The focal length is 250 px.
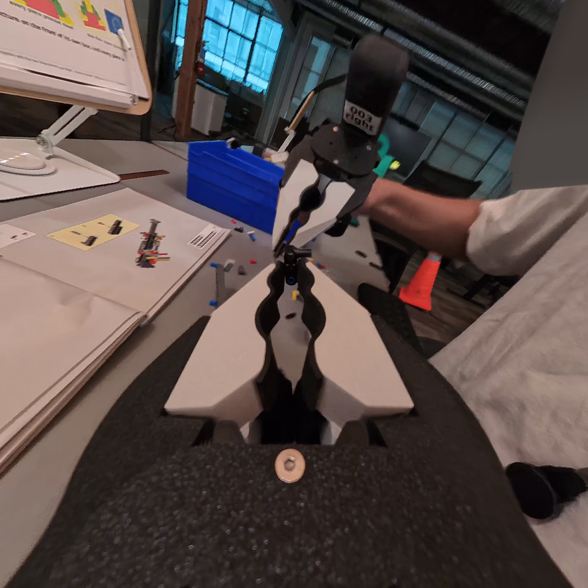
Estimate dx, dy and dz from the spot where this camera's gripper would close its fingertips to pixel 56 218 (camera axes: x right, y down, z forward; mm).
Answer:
(-292, -78, 150)

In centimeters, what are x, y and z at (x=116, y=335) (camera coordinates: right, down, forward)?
(-14.7, 3.4, 20.5)

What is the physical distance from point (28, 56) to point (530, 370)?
0.58 meters

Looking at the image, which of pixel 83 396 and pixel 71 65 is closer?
pixel 83 396

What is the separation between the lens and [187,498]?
4.5 centimetres

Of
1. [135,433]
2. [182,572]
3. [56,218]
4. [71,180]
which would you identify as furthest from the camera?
[71,180]

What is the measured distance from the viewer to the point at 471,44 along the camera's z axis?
3.86m

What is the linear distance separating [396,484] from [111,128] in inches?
155.16

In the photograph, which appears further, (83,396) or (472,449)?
(83,396)

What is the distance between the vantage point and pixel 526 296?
0.26 meters

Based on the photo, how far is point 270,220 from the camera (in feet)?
1.71

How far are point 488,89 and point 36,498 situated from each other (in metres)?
6.71

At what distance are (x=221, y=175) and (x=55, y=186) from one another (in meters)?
0.25

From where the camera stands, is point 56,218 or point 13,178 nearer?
point 56,218

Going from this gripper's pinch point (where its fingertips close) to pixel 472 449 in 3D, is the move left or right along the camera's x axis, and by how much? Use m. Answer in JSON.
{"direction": "right", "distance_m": 0.041}

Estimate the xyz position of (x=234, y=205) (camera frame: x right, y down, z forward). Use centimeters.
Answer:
(-12.2, -18.3, 51.0)

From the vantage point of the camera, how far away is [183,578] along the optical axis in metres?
0.04

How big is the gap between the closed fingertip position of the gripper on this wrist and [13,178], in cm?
44.5

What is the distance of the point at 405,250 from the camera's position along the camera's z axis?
3.561 feet

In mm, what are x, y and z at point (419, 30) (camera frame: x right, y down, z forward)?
(2037, -4271, 3998)

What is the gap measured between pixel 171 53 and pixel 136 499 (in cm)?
658.5

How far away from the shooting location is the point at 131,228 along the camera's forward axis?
0.35 m

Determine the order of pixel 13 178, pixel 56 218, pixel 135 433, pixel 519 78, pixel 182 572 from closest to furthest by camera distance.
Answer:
pixel 182 572, pixel 135 433, pixel 56 218, pixel 13 178, pixel 519 78

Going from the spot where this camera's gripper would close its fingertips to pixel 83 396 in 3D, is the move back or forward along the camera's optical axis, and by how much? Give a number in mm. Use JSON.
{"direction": "forward", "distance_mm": 24}

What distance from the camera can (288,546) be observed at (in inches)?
1.57

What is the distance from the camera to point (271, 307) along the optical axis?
0.339 feet

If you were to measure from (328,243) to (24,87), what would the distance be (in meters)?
0.55
